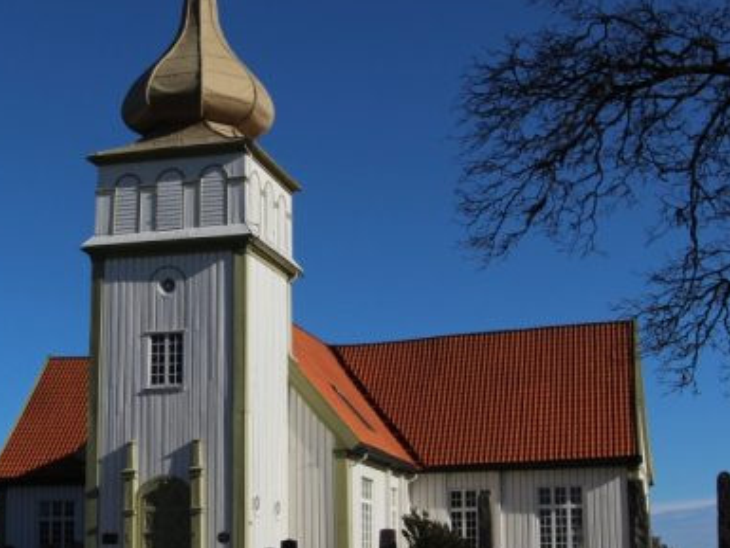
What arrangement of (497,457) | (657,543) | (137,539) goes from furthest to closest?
(657,543) → (497,457) → (137,539)

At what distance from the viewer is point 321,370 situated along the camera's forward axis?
1520 inches

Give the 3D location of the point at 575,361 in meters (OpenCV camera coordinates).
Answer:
(5.86, 2.44, 40.14)

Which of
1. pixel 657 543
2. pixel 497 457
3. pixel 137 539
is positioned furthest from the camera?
pixel 657 543

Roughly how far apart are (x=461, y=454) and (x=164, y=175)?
11.3m

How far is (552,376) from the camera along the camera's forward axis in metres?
39.7

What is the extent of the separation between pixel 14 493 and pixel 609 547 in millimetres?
15093

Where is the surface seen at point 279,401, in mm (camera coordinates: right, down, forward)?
(-2025, 3014, 33600)

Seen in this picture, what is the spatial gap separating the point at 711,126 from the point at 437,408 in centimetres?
2730

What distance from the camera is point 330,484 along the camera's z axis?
33.2 m

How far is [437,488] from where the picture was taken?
126ft

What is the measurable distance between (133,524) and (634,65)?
21398 millimetres

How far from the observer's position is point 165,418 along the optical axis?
32.2 meters

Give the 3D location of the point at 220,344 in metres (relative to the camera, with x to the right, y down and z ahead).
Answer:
(-3.27, 1.59, 32.07)

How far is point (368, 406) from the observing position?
40.3 m

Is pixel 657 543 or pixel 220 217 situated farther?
pixel 657 543

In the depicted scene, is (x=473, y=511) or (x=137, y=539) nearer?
(x=137, y=539)

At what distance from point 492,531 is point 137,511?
26.0 feet

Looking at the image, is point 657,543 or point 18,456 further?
point 657,543

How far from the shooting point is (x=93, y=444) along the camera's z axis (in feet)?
107

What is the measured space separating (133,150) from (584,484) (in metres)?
14.2

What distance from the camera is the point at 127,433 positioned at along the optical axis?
32.3 meters

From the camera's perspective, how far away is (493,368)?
40899 millimetres
